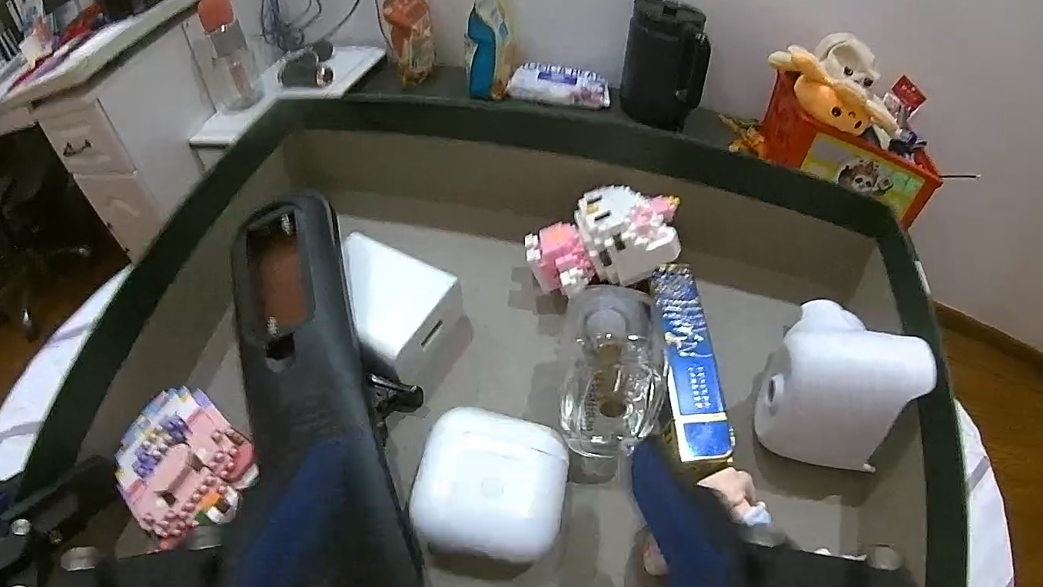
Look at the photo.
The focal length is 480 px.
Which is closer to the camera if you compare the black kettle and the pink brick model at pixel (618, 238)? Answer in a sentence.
The pink brick model is nearer the lens.
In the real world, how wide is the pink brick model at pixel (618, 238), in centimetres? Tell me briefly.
Around 5.5 centimetres across.
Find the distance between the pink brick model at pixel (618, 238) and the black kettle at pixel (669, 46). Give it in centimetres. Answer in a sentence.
My estimate is 70.4 centimetres.
